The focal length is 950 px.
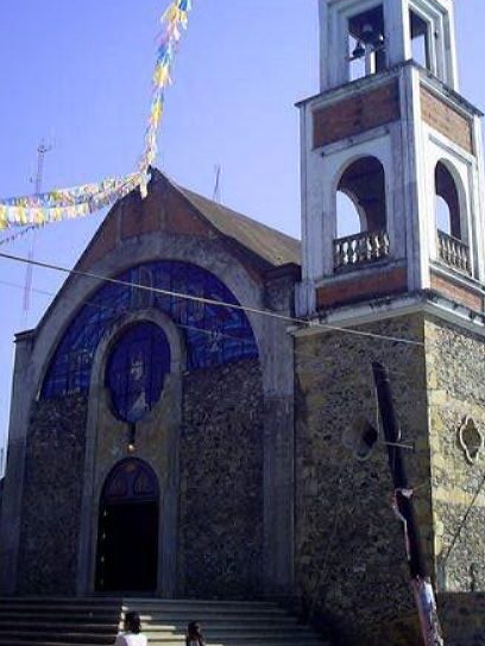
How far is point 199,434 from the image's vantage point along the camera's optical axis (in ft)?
71.4

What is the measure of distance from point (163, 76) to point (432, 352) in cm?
785

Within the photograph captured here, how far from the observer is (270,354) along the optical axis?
2067 centimetres

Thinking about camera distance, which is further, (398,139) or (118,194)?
(398,139)

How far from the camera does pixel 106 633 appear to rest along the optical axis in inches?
627

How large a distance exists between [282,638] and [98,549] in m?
7.03

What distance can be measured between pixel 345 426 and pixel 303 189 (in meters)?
5.50

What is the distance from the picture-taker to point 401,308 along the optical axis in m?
18.6

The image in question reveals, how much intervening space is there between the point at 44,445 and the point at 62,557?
309cm

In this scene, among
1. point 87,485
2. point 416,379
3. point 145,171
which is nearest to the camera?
point 145,171

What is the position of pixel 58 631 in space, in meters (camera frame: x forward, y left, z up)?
(16.77, 3.15, -5.28)

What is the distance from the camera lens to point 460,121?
21.6 meters

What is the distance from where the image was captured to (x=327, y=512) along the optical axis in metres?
18.8

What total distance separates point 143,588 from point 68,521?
10.3 feet

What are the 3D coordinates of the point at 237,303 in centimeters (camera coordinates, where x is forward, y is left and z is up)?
(2153, 12, 45)

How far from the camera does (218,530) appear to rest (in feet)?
68.0

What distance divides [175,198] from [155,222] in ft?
2.92

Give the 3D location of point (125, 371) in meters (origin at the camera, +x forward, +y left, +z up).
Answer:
(24.22, 2.95, -1.20)

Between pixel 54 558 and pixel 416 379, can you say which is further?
pixel 54 558

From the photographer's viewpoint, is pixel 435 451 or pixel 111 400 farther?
pixel 111 400

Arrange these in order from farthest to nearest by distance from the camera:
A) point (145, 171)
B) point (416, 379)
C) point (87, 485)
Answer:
point (87, 485), point (416, 379), point (145, 171)

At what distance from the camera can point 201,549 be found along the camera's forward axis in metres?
20.9

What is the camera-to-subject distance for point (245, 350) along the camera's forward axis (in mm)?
21370
